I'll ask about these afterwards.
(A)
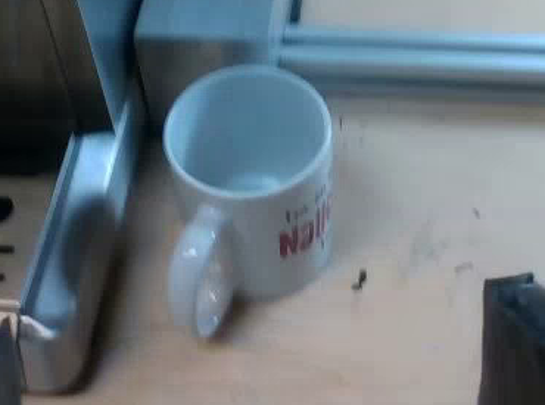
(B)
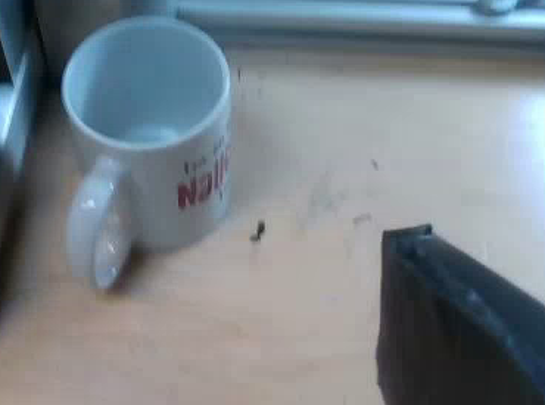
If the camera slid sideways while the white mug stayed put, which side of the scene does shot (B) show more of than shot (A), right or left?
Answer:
Right
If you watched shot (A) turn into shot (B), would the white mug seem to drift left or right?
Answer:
Left
